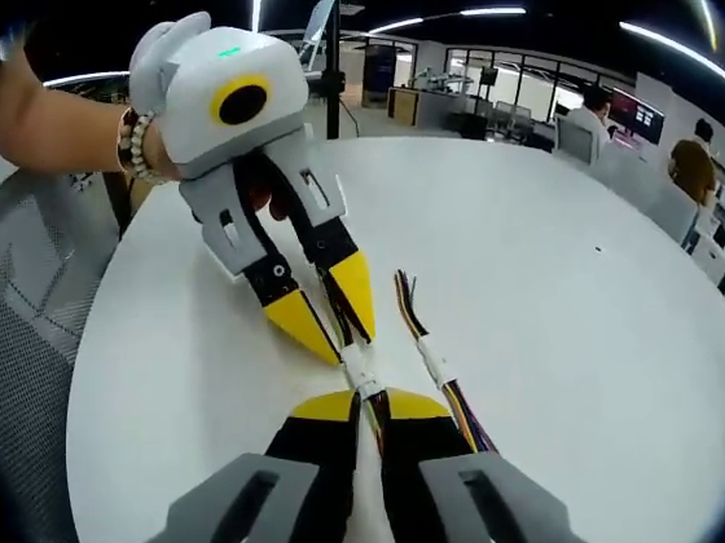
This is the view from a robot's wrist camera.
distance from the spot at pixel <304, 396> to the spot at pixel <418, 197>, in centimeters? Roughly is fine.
28cm
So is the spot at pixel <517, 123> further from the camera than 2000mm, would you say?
yes
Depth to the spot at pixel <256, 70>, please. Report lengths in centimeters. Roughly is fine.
8cm
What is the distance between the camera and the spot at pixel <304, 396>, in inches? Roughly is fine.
5in
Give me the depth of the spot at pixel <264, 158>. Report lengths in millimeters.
134mm
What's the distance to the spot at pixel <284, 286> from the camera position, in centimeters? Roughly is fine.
13cm
